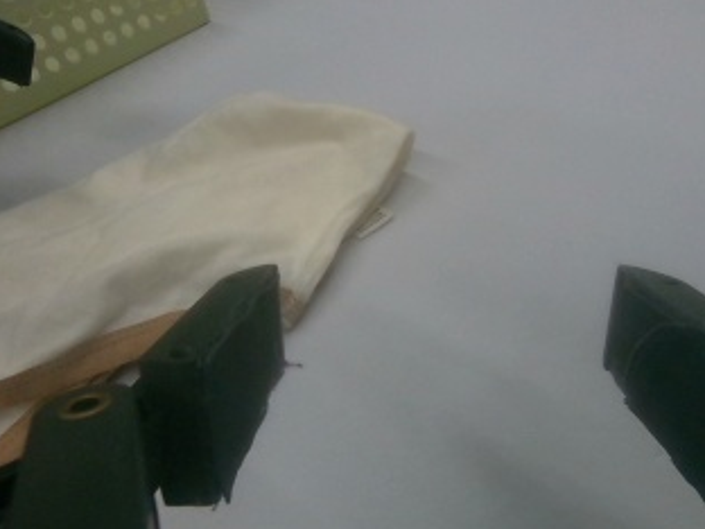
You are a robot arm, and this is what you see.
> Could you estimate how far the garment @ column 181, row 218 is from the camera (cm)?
Maybe 21.0 centimetres.
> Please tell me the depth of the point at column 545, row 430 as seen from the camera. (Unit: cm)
About 13.8 centimetres.
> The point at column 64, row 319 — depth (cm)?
Approximately 18.1 centimetres.
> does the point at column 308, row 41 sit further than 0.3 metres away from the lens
Yes.
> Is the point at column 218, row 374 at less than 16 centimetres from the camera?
Yes.
